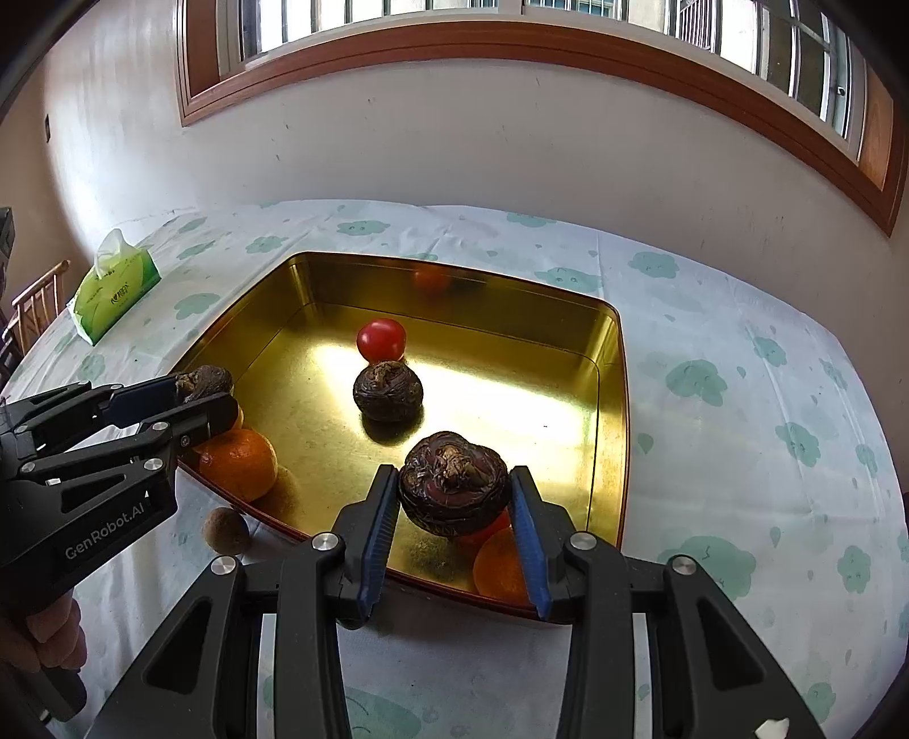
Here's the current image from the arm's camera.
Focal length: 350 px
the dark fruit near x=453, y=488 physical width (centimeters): 4
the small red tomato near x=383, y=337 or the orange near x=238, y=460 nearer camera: orange
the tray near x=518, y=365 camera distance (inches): 9
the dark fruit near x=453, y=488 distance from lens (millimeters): 104
